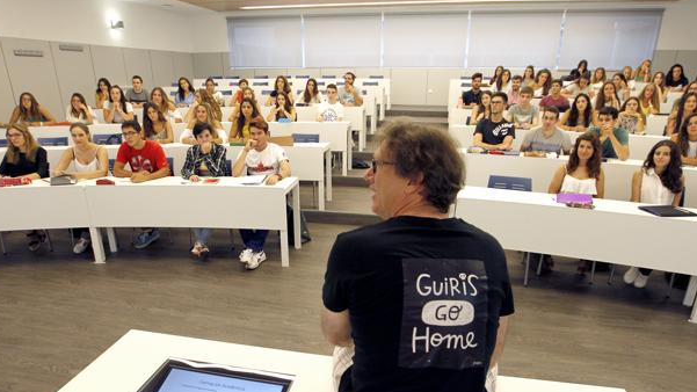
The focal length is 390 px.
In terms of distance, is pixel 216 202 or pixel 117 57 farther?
pixel 117 57

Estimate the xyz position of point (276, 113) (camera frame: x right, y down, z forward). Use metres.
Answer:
(-1.04, -1.20, 5.68)

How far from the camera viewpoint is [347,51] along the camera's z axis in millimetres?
11294

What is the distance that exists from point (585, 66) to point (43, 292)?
9287mm

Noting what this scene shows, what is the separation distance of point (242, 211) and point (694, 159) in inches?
156

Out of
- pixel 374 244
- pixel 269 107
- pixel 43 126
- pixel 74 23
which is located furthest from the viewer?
pixel 74 23

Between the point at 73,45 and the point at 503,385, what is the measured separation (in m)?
9.85

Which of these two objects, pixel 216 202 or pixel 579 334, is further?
pixel 216 202

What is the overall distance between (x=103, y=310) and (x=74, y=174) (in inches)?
56.2

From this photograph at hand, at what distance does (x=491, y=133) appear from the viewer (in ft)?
14.0

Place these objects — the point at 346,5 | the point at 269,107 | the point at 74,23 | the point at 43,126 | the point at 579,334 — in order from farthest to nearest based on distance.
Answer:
the point at 346,5 > the point at 74,23 > the point at 269,107 > the point at 43,126 > the point at 579,334

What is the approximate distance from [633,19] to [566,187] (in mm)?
9476

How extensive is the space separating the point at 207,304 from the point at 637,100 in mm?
5310

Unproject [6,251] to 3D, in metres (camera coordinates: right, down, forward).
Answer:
(-3.31, 0.53, 3.77)

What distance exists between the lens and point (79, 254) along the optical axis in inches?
146

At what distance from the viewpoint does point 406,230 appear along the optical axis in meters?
0.82

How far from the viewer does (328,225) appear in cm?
437

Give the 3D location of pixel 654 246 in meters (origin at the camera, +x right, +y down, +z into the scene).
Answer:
(1.99, 0.33, 2.58)

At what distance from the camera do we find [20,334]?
8.35 ft

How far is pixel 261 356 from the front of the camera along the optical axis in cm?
123

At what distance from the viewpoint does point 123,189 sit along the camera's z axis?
331cm

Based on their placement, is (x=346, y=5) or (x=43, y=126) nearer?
(x=43, y=126)

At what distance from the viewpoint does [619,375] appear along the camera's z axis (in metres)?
2.22
